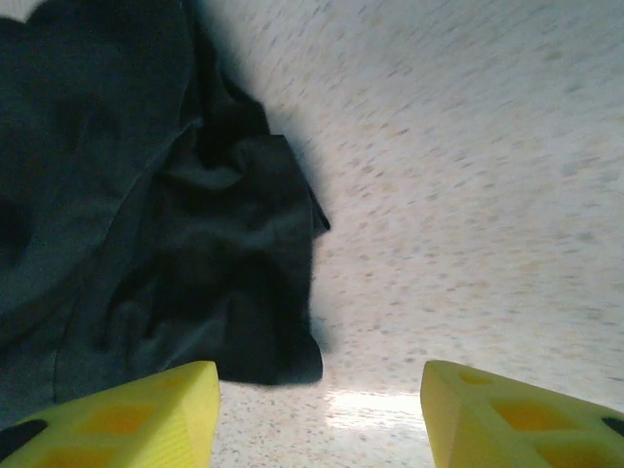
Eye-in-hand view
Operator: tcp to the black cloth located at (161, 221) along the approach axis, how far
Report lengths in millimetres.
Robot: 142 mm
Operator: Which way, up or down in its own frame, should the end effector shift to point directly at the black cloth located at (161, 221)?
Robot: down
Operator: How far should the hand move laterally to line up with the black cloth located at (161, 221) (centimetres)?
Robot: left: 9.4 cm
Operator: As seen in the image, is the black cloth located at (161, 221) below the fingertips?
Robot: no
